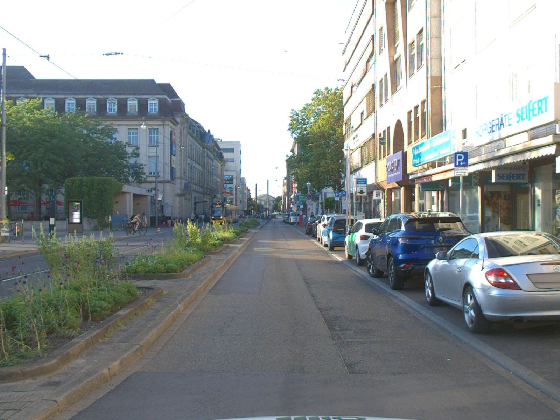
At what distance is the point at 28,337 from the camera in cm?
611

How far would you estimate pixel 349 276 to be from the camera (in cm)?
1535

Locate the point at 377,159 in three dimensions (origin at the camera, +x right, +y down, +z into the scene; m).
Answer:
(6.65, -3.28, 38.36)

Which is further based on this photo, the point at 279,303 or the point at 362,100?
the point at 362,100

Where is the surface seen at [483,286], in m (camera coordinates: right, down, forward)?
(2.72, 0.97, 7.52)

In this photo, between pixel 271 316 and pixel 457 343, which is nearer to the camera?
pixel 457 343

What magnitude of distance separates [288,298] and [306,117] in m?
65.4

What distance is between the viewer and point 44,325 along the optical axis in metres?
6.25

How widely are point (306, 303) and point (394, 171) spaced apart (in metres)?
22.4

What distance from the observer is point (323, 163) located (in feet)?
223

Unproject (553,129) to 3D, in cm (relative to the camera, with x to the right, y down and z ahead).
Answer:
(746, -209, 1527)

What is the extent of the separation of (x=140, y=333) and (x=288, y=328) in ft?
6.93

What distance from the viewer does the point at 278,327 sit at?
8.21 metres

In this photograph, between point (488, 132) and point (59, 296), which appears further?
point (488, 132)

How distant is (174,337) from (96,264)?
318 centimetres

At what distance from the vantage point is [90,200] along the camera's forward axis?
55.8m

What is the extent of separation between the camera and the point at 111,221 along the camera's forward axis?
2227 inches

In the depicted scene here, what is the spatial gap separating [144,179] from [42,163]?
916 inches

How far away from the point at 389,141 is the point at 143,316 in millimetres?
28796

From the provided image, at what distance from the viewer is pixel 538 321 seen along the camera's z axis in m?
7.06

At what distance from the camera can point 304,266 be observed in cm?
1817

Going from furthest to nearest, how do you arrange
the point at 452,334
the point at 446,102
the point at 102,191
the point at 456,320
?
the point at 102,191, the point at 446,102, the point at 456,320, the point at 452,334

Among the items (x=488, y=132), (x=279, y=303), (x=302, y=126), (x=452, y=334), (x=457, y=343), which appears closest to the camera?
(x=457, y=343)
